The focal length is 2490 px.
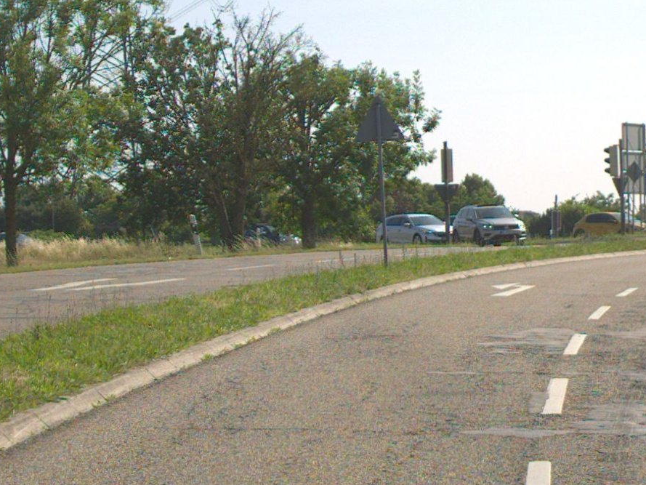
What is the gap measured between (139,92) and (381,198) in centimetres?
1805

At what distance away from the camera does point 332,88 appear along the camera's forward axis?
219 ft

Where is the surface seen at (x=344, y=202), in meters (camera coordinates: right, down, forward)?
(0.59, -1.13, 70.71)

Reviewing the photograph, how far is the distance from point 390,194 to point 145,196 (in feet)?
25.1

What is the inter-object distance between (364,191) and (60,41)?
17.4 m

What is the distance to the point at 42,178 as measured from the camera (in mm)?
53806

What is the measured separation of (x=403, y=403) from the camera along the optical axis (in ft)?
58.2

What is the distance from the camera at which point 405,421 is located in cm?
1649

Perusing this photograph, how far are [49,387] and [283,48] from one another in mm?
47711

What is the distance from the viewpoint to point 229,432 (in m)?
15.6

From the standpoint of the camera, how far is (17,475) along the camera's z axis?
13.3 metres

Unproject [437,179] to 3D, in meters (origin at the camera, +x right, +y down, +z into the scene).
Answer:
(3.44, -1.89, 74.58)

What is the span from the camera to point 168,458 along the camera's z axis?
14294 millimetres

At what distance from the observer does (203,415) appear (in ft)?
55.2

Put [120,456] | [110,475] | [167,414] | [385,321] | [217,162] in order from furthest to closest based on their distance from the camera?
[217,162] > [385,321] > [167,414] > [120,456] > [110,475]

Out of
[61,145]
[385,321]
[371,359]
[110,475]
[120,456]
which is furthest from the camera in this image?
[61,145]

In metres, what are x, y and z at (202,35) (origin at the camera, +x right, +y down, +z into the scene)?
(-3.12, -5.32, 64.52)

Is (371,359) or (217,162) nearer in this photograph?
(371,359)

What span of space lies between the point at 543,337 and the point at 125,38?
31417 millimetres

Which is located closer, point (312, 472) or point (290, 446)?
point (312, 472)

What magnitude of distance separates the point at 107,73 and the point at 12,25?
287cm

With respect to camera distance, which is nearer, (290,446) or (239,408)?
(290,446)

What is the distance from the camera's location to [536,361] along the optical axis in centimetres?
2203
